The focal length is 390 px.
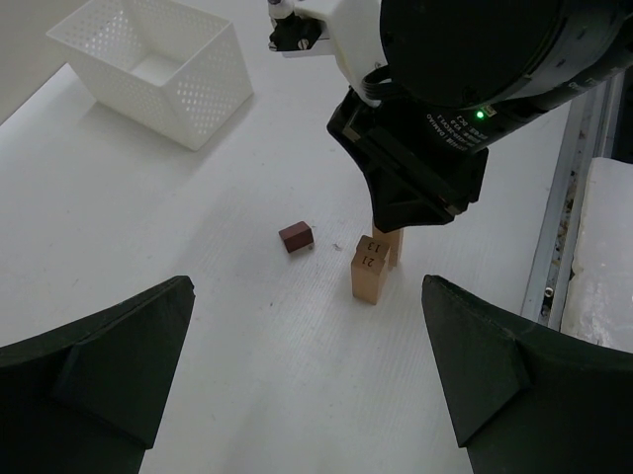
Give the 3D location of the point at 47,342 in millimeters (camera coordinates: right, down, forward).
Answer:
(-61, 22, 85)

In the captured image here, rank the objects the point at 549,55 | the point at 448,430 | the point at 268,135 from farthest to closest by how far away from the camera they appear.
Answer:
the point at 268,135 → the point at 448,430 → the point at 549,55

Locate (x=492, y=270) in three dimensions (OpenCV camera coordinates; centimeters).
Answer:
(16.6, 2.7, 37.1)

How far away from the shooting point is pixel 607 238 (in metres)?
0.373

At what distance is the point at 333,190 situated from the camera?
43.0cm

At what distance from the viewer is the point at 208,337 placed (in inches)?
14.42

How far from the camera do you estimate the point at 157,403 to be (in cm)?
12.1

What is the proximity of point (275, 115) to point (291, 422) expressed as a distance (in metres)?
0.358

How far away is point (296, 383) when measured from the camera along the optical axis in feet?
1.114

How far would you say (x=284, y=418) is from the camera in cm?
32.7

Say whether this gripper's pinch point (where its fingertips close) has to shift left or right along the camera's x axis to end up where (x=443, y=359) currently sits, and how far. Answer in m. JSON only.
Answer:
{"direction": "right", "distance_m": 0.046}

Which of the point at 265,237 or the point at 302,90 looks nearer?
the point at 265,237

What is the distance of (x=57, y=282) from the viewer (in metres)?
0.409

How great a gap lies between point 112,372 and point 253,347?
10.63 inches

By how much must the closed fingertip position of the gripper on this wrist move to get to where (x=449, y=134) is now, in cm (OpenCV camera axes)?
(7.5, -7.4, 5.5)

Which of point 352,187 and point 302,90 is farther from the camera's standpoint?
point 302,90

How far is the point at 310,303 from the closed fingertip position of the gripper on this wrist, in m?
0.226

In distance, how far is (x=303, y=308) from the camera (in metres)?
0.370

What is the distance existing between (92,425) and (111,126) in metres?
0.518

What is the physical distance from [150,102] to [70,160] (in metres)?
0.150

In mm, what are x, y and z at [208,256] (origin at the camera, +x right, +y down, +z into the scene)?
(-117, 14, 407)

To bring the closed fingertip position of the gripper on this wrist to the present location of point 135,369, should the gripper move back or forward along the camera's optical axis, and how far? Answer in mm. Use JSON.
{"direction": "back", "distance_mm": 43}

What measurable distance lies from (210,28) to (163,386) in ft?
1.494

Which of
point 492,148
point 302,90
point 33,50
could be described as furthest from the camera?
point 33,50

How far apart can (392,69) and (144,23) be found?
530 millimetres

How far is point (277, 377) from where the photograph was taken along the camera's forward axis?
34.3 cm

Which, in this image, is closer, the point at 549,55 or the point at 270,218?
the point at 549,55
